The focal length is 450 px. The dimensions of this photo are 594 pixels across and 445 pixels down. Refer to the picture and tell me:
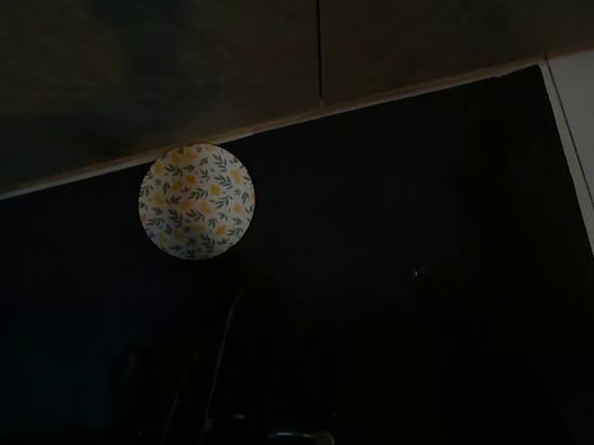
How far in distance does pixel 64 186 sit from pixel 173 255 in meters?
0.217

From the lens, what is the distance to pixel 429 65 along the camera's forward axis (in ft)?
1.953

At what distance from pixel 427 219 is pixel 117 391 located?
0.555m

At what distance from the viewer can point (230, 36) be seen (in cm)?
42.9

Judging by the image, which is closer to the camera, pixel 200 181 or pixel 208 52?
pixel 208 52

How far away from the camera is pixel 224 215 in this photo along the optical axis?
0.715 m

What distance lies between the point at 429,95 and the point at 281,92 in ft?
0.901

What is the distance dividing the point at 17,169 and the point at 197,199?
24.9 centimetres

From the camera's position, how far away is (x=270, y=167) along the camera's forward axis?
71.8 centimetres

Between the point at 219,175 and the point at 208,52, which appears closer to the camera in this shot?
the point at 208,52

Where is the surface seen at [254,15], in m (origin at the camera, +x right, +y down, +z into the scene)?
(-0.039, -0.189, 0.405)

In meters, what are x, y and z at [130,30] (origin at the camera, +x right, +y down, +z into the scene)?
(-0.143, -0.166, 0.385)

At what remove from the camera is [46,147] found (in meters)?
0.578

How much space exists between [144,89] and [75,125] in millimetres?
111

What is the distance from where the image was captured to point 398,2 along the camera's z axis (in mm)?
436

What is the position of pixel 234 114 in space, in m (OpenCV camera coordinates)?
(-0.084, -0.146, 0.604)

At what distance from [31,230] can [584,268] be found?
886mm

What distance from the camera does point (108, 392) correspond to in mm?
709

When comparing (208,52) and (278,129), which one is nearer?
(208,52)

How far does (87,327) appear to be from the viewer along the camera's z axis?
0.722 m

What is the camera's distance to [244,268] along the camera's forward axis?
0.706 meters
